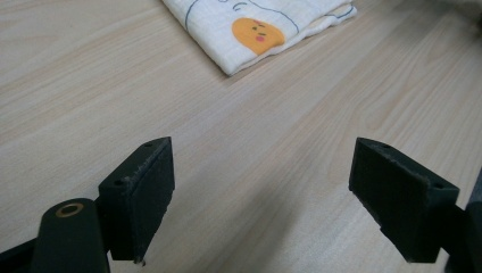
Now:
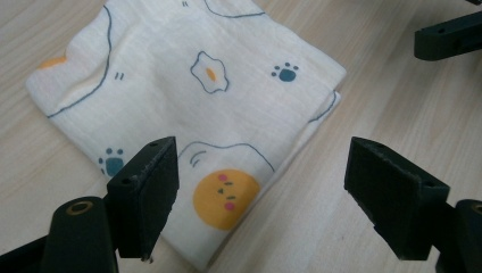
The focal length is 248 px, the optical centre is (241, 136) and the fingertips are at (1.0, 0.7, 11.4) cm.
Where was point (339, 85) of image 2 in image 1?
[356, 2]
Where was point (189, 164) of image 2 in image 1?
[232, 8]
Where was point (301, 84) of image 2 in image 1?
out of view
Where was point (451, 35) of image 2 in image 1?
out of view
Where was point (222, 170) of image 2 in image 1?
[257, 20]
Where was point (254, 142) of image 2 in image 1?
[285, 11]
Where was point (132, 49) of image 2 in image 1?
out of view
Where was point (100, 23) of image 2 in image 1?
out of view
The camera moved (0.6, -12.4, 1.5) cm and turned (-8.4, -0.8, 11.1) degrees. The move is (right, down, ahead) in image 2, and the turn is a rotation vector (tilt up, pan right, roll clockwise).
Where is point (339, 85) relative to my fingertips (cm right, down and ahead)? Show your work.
In image 1: (356, 2)
Lens distortion: small
Corrected for the turn = (356, 2) rotated by (8.4, 0.8, -11.1) degrees = (338, -74)
Disparity in y = -74 - 85 = -159 px
Pixels from centre = -74 - 136 = -210 px
Depth = (focal length * move down - pixels from centre * move ahead) / disparity = (248 * (-12.4) - (-210) * 1.5) / (-159) = (-3075.2 - (-315)) / (-159) = -2760.2 / (-159) = 17.4 cm
Right of the camera = (x - centre x) * depth / focal length = (339 - 241) * 17.4 / 248 = 6.9 cm
Down from the camera = (y - centre y) * depth / focal length = (85 - 136) * 17.4 / 248 = -3.6 cm
From the fingertips = (right, down, depth) - fingertips = (6.9, -3.6, 17.4) - (1.0, 0.7, 11.4) = (5.9, -4.3, 6.0) cm
Would closing now pinch that exact spot? no
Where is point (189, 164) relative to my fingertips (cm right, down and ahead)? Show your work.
In image 1: (232, 8)
Lens distortion: small
Corrected for the turn = (232, 8) rotated by (8.4, 0.8, -11.1) degrees = (204, -37)
Disparity in y = -37 - 164 = -201 px
Pixels from centre = -37 - 136 = -173 px
Depth = (focal length * move down - pixels from centre * move ahead) / disparity = (248 * (-12.4) - (-173) * 1.5) / (-201) = (-3075.2 - (-259.5)) / (-201) = -2815.7 / (-201) = 14.0 cm
Right of the camera = (x - centre x) * depth / focal length = (189 - 241) * 14.0 / 248 = -2.9 cm
Down from the camera = (y - centre y) * depth / focal length = (164 - 136) * 14.0 / 248 = 1.6 cm
From the fingertips = (right, down, depth) - fingertips = (-2.9, 1.6, 14.0) - (1.0, 0.7, 11.4) = (-3.9, 0.9, 2.6) cm
Would closing now pinch that exact spot? no
